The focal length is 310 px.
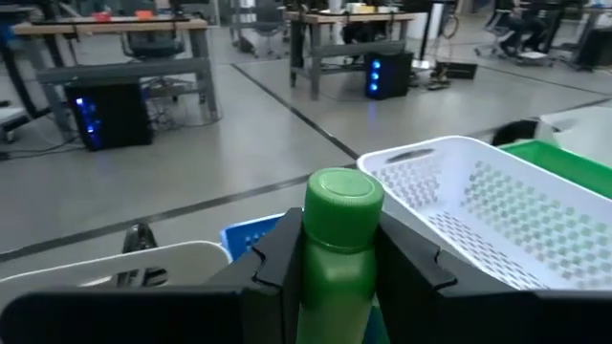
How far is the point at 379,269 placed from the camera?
89mm

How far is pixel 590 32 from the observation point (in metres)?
4.105

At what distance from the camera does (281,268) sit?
0.214ft

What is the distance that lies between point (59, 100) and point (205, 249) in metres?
3.081

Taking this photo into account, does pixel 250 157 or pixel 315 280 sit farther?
pixel 250 157

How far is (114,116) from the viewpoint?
2.394 metres

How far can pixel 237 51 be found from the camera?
5353mm

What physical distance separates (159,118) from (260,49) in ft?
8.861

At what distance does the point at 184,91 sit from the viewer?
3.162 meters

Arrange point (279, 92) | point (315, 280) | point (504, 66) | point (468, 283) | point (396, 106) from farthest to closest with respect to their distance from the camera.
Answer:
1. point (504, 66)
2. point (279, 92)
3. point (396, 106)
4. point (315, 280)
5. point (468, 283)

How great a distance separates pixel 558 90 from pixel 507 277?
15.087 ft

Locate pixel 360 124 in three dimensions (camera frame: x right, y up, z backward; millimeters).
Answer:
(481, 462, -2870)

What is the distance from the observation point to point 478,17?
18.798ft

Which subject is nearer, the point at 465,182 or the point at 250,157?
the point at 465,182

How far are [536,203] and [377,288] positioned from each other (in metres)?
0.258

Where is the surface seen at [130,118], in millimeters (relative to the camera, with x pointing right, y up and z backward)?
(-1407, 449, -2439)

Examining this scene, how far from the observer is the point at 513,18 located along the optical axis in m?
4.505

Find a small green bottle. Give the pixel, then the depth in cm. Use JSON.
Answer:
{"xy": [337, 258], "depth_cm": 8.7}
